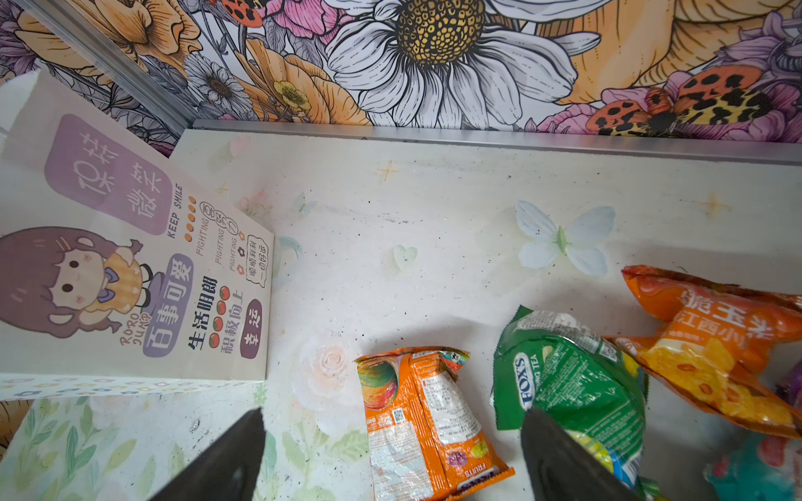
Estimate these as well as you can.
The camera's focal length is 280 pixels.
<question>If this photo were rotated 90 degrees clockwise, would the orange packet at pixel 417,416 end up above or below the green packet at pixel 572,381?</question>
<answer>above</answer>
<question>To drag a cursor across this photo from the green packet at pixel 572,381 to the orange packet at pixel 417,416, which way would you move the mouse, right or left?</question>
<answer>left</answer>
